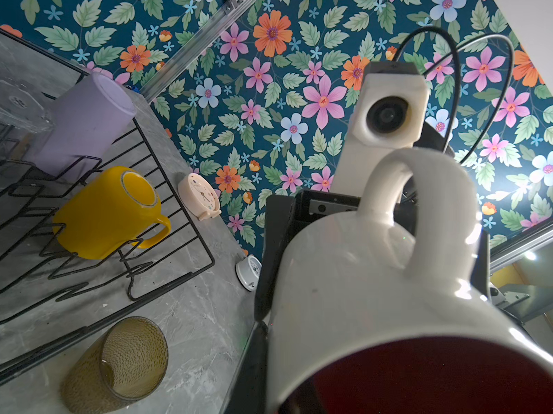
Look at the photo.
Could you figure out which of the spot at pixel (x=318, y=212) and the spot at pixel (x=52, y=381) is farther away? The spot at pixel (x=52, y=381), I'd say.
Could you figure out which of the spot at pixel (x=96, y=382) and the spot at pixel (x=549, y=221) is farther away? The spot at pixel (x=549, y=221), I'd say.
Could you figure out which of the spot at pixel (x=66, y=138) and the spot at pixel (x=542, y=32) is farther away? The spot at pixel (x=542, y=32), I'd say.
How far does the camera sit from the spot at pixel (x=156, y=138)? I'd say 66.6 centimetres.
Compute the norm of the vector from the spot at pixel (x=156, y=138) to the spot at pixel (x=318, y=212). About 64.1 centimetres.
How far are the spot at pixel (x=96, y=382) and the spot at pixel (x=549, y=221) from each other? About 104.6 centimetres, straight-line.
